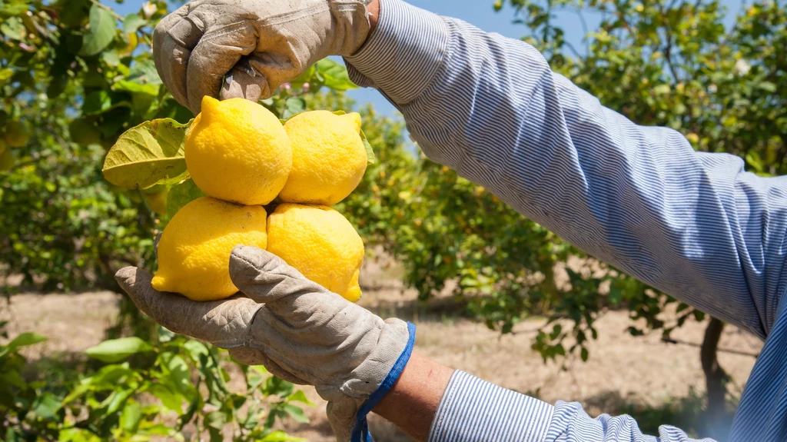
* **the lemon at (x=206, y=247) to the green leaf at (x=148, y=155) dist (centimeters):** 9.8
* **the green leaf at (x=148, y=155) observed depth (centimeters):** 61.2
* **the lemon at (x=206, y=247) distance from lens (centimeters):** 56.8
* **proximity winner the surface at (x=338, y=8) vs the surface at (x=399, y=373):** surface at (x=399, y=373)
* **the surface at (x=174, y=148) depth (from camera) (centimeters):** 62.3
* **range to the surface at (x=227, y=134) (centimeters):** 55.9
